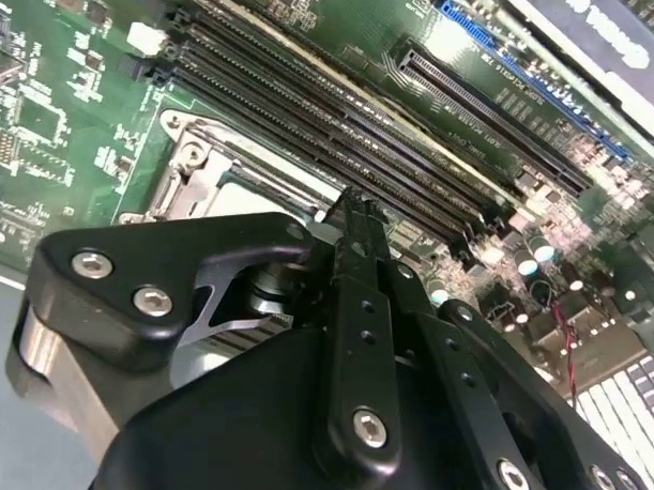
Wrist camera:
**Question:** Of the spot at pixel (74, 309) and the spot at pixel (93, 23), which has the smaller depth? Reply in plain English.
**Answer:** That would be the spot at pixel (74, 309).

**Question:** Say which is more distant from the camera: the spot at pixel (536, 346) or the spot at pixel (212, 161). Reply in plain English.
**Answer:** Probably the spot at pixel (536, 346).

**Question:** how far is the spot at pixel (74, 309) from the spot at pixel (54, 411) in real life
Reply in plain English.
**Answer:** ~25 millimeters

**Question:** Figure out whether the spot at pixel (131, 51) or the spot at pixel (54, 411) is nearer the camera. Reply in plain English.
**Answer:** The spot at pixel (54, 411) is closer.

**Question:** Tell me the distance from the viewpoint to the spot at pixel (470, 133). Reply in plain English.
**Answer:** The depth is 160 millimeters.

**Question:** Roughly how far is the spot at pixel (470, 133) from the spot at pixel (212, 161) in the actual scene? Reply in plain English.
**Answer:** They're about 99 millimeters apart.

